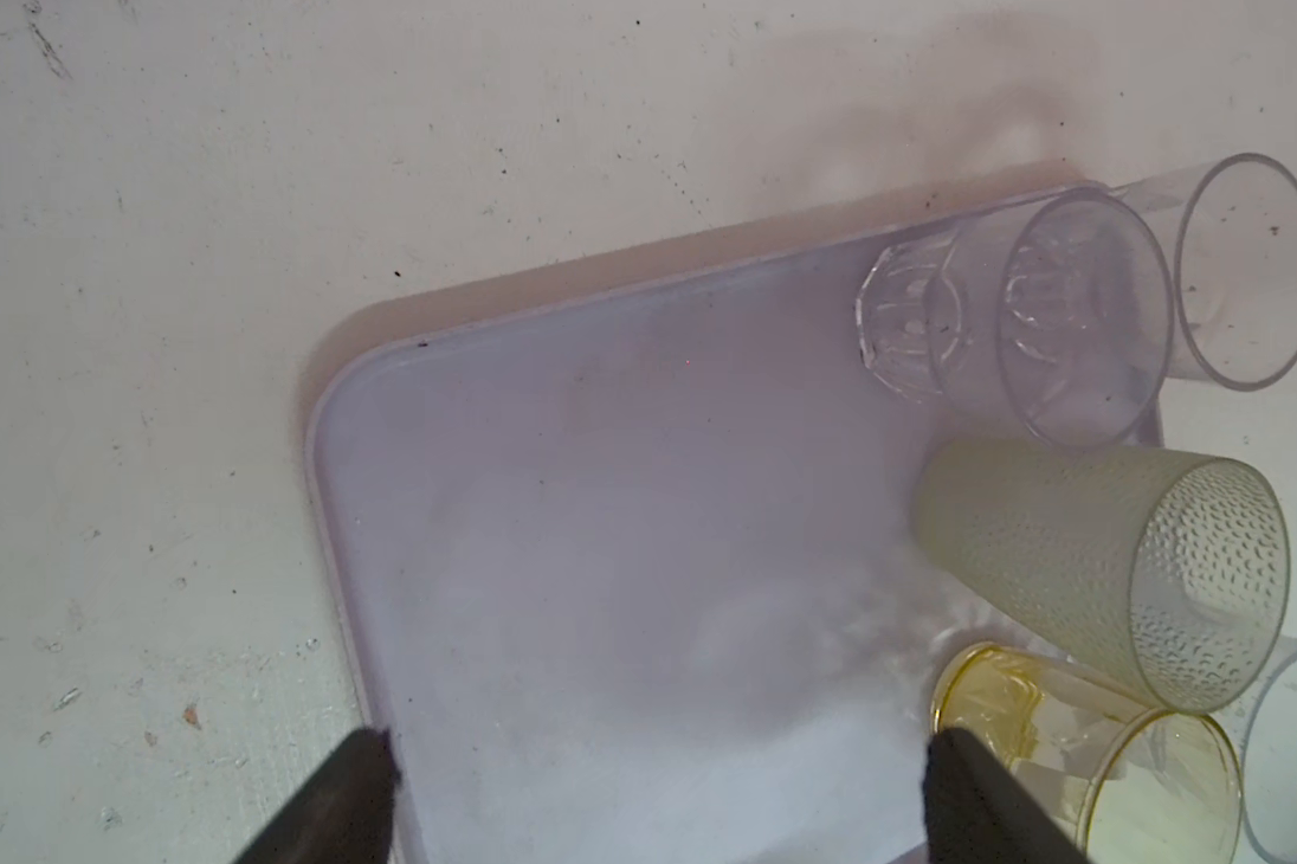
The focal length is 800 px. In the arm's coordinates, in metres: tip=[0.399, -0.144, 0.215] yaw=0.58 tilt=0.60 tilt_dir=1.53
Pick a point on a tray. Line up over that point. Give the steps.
Tray: pixel (656, 625)
Going straight down, the gripper lands at: (441, 496)
Offset right in the picture ~ 0.081 m
Offset up in the picture ~ -0.053 m
Picture right, in the arm's axes = (cos(yaw), sin(yaw)) = (cos(0.58), sin(0.58)) = (0.836, 0.548)
Picture up, in the arm's axes = (-sin(yaw), cos(yaw)) = (-0.548, 0.836)
Move = offset right * picture right + offset up * picture up = 0.081 * (0.836, 0.548) + (-0.053) * (-0.548, 0.836) = (0.097, 0.000) m
New position = tip + move = (0.399, -0.144) + (0.097, 0.000) = (0.496, -0.144) m
Length of the move = sqrt(0.097**2 + 0.000**2) = 0.097 m
Lined up already (within 0.02 m)? 0.097 >= 0.02, so no
